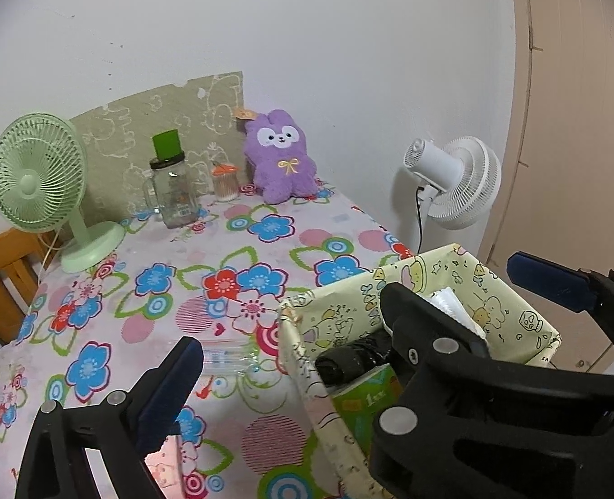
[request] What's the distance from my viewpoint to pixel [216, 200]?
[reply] Somewhere near 605 millimetres.
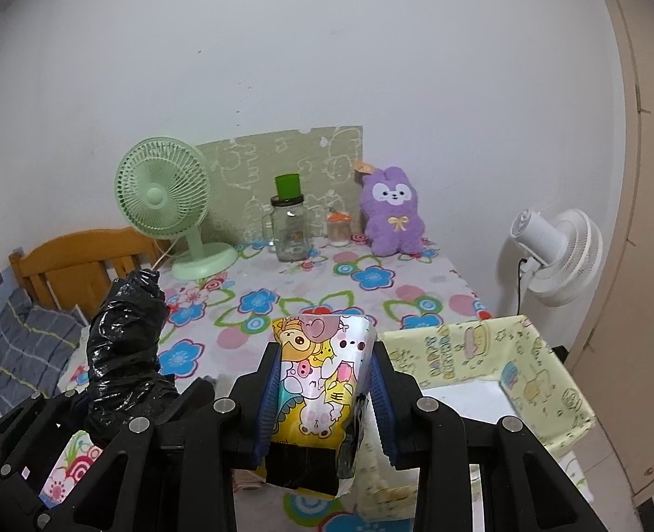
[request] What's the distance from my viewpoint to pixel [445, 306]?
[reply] Somewhere near 446 millimetres.
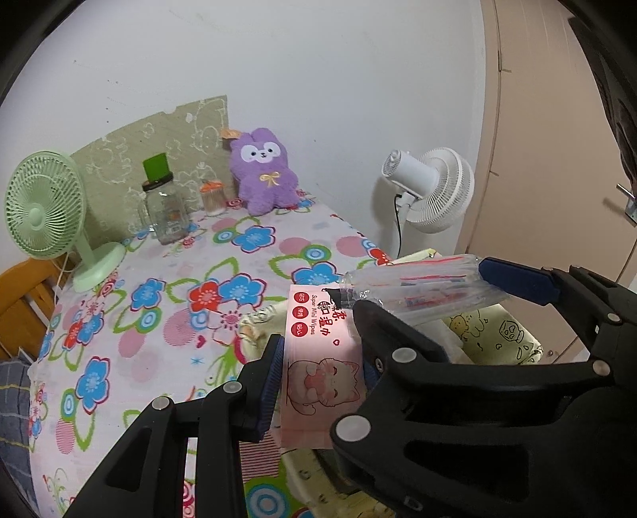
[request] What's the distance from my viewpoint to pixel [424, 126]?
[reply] Somewhere near 713 millimetres.
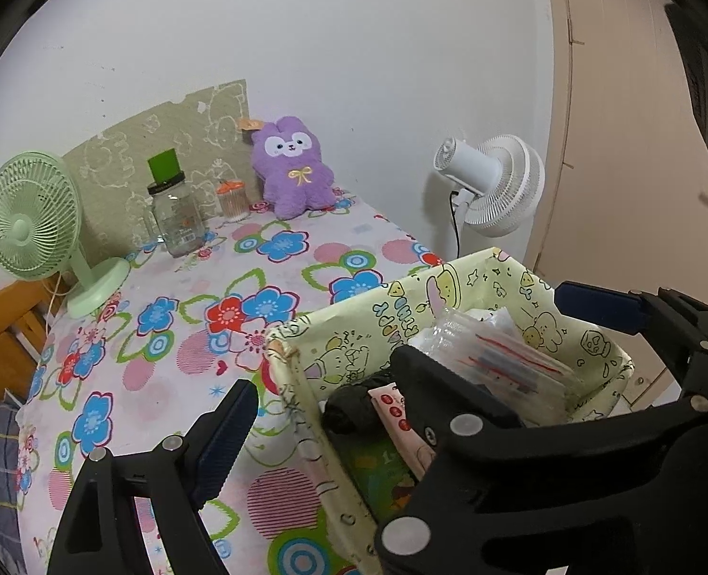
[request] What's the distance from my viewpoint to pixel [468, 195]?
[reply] Somewhere near 669 millimetres.
